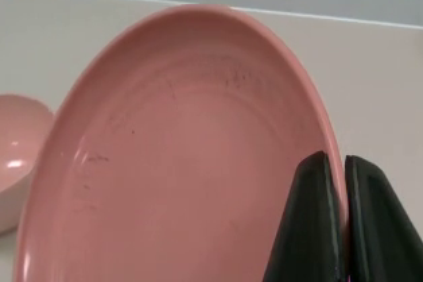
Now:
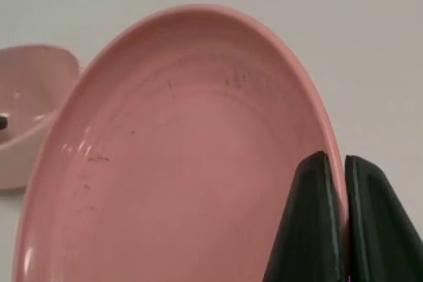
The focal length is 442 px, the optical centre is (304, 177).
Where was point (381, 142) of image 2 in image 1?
hidden
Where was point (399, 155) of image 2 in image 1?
hidden
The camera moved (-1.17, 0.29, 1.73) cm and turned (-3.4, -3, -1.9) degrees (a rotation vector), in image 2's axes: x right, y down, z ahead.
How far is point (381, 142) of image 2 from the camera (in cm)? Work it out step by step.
Same point in image 1: hidden, so can't triangulate
Estimated depth ~ 44.5 cm
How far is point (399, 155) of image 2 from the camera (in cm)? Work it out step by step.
Same point in image 1: hidden, so can't triangulate
Estimated depth ~ 43.3 cm
